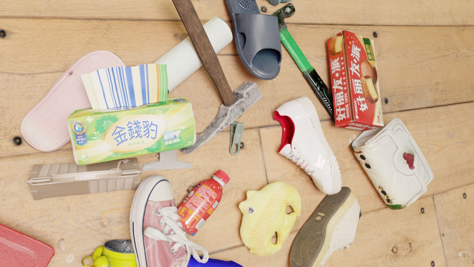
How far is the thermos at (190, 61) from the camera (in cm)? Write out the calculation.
Edge pixels: (167, 76), (229, 26)
Physical size parallel to the image plane ≈ 16.4 cm
Apparent size = √((229 − 167)² + (76 − 26)²) = 80 px
Focal length ≈ 340 px
Distance = focal length × physical size / apparent size = 340 × 16.4 / 80 = 69.7 cm
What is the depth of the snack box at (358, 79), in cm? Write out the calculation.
Edge pixels: (349, 31), (360, 130)
Physical size parallel to the image plane ≈ 24.8 cm
Apparent size = √((360 − 349)² + (130 − 31)²) = 100 px
Distance = focal length × physical size / apparent size = 340 × 24.8 / 100 = 84.3 cm
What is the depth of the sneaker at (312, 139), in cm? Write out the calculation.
Edge pixels: (289, 100), (328, 195)
Physical size parallel to the image plane ≈ 23.3 cm
Apparent size = √((328 − 289)² + (195 − 100)²) = 103 px
Distance = focal length × physical size / apparent size = 340 × 23.3 / 103 = 76.9 cm
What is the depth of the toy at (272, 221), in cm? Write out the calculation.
Edge pixels: (269, 183), (269, 255)
Physical size parallel to the image plane ≈ 15.6 cm
Apparent size = 255 − 183 = 72 px
Distance = focal length × physical size / apparent size = 340 × 15.6 / 72 = 73.7 cm
